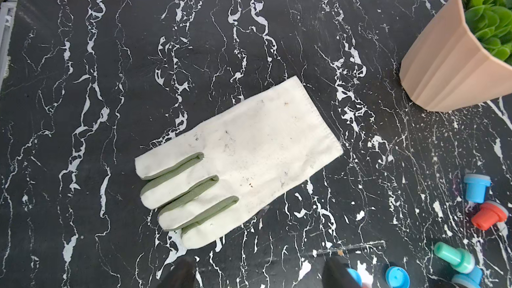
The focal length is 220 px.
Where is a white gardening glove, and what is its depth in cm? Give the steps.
Position in the image: (222, 170)
Endpoints: (164, 205), (322, 119)
Apparent size = sqrt((322 - 164)^2 + (205 - 119)^2) = 180 px
True size ≈ 23.7 cm
Distance = focal length * true size / apparent size = 220 * 23.7 / 180 = 29.0 cm
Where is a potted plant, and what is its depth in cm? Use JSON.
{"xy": [501, 40], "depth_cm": 24.1}
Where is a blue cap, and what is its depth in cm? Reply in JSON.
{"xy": [397, 277], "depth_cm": 27.2}
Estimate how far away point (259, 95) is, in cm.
31.7
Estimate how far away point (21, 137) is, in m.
0.288
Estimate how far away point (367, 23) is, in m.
0.377
